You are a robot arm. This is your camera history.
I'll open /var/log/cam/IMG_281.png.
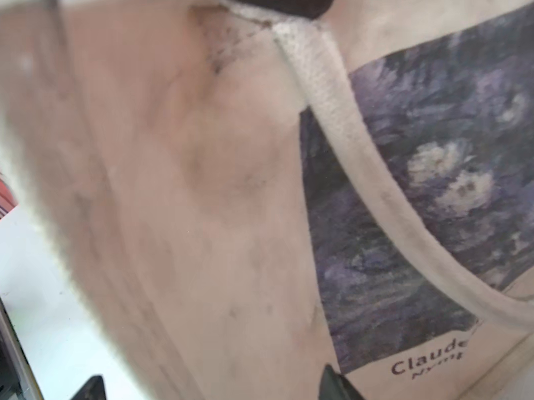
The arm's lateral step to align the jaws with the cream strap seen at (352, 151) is 4.4 cm right.
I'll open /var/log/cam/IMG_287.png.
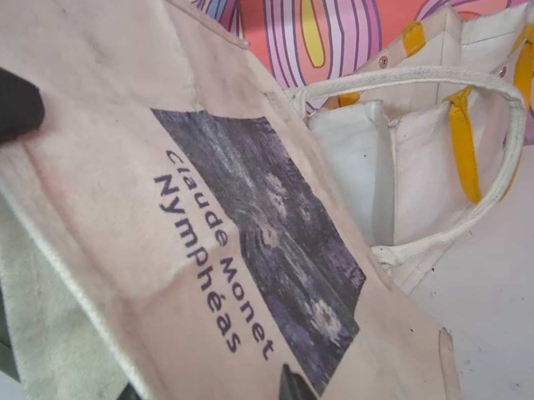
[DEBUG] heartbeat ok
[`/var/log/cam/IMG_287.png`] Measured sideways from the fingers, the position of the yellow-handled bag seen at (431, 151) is 22.5 cm right.
